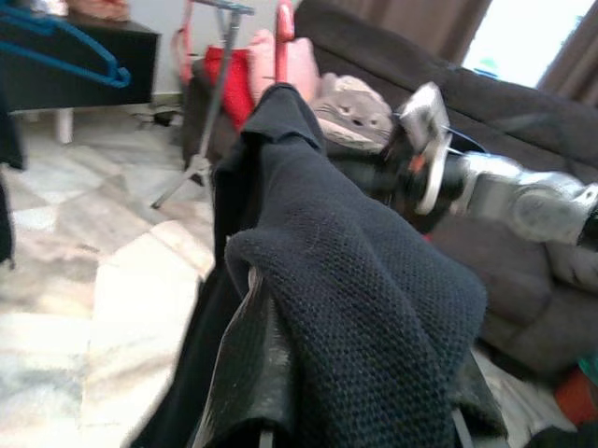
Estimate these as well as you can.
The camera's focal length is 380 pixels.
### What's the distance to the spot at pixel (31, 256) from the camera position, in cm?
116.2

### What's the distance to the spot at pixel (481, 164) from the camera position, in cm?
38.2

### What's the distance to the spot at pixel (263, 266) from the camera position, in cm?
6.8

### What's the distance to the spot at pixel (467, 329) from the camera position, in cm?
6.0

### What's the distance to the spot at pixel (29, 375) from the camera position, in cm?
88.8

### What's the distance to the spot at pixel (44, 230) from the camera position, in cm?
126.6

